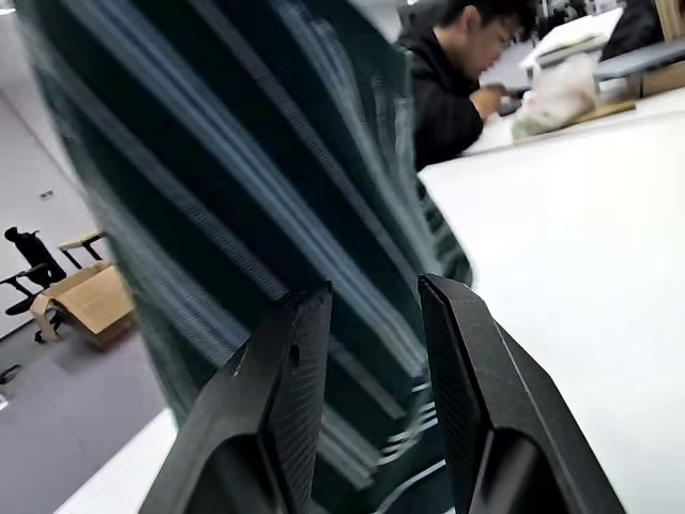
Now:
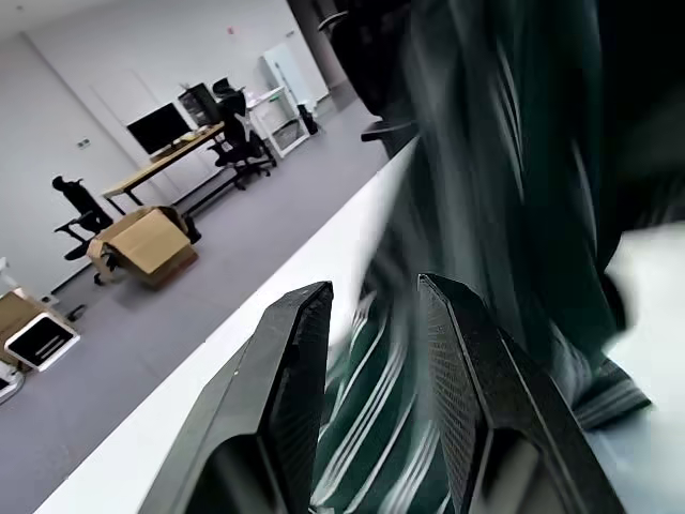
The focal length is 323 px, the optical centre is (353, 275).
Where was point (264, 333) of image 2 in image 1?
on the gripper
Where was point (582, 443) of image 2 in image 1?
on the gripper
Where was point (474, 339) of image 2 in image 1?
on the gripper
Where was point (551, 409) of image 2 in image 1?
on the gripper
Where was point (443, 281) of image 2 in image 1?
on the gripper
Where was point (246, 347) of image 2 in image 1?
on the gripper
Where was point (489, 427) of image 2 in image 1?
on the gripper
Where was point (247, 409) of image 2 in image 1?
on the gripper
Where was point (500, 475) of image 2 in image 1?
on the gripper
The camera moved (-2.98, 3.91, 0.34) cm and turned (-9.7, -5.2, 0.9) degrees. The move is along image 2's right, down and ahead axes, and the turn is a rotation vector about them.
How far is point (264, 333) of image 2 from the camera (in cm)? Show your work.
Match in image 1: it moves with the camera, so can't triangulate
Depth ≈ 7.0 cm
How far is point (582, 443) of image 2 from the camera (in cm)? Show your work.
Match in image 1: it moves with the camera, so can't triangulate
Depth ≈ 5.2 cm
